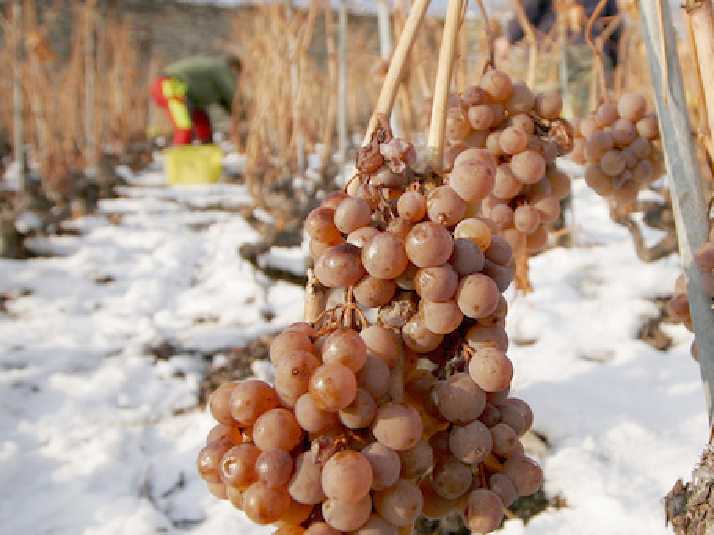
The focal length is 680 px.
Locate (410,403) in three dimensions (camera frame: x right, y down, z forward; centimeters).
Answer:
(5, 12, 59)

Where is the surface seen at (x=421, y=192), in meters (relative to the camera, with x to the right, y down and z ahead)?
(0.06, -0.07, 0.61)

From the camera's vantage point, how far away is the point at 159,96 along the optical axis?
7.14m

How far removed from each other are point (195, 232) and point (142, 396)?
220cm

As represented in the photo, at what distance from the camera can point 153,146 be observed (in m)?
9.13

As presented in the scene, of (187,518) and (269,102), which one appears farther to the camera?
(269,102)

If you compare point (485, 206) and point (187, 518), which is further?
point (187, 518)

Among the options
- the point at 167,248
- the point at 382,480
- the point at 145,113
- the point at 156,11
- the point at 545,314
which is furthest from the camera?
the point at 156,11

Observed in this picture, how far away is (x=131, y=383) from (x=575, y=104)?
2.70 metres

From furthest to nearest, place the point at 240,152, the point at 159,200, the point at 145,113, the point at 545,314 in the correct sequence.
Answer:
the point at 145,113 > the point at 240,152 > the point at 159,200 > the point at 545,314

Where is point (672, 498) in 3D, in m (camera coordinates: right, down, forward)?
(0.29, 0.21, 0.61)

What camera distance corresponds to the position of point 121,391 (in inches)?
87.5

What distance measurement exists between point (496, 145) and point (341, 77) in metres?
2.80

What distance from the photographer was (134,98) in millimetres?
8641

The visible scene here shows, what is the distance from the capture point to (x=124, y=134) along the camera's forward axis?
25.6ft

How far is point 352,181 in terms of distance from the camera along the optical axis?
592 millimetres

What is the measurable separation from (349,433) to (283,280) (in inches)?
96.1

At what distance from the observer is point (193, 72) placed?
7.12 m

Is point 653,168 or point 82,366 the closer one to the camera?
point 653,168

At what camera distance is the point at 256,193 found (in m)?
3.81

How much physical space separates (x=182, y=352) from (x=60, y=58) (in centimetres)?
1057

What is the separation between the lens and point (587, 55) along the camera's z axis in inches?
147

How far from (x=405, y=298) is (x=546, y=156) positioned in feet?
1.09
